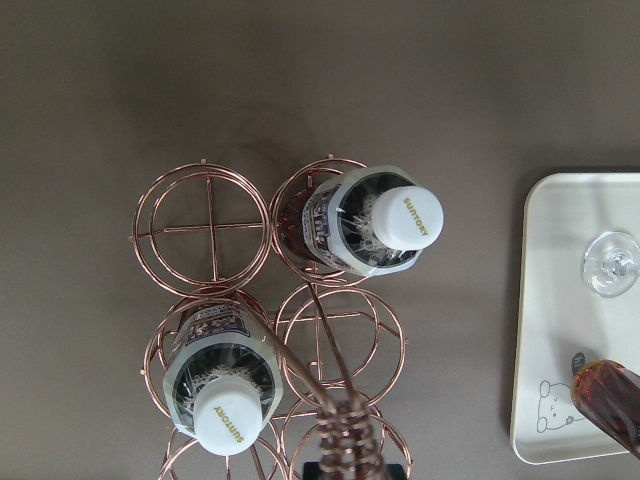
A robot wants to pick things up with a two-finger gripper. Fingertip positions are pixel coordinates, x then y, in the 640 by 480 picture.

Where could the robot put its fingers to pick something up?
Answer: [[157, 421], [289, 408]]

